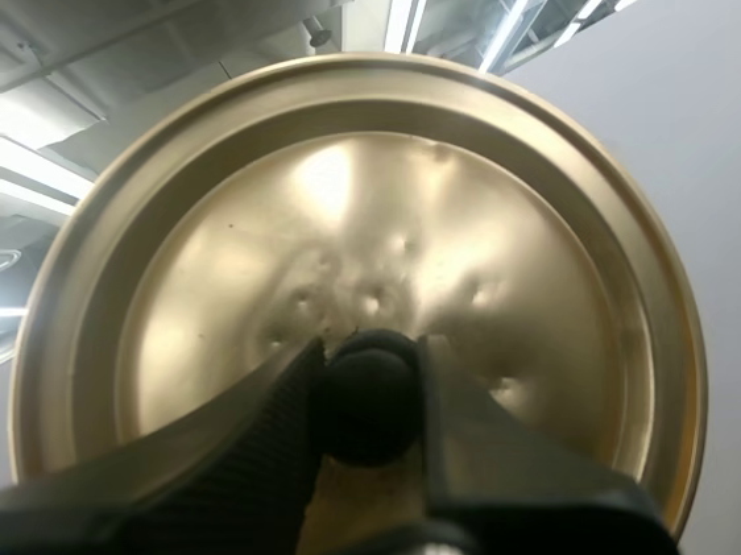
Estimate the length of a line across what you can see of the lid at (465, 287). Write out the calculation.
Physical size ≈ 17.9 cm
Endpoints: (50, 252), (694, 307)
Size in pixels = sqrt((694 - 50)^2 + (307 - 252)^2) = 646 px
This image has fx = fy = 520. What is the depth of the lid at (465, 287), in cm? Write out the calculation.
Distance = focal length * physical size / size in pixels = 520 * 17.9 / 646 = 14.4 cm
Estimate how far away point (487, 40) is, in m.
3.716
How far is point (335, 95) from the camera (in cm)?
15.0
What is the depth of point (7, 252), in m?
3.018
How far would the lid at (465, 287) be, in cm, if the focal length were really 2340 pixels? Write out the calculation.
Distance = focal length * physical size / size in pixels = 2340 * 17.9 / 646 = 64.8 cm
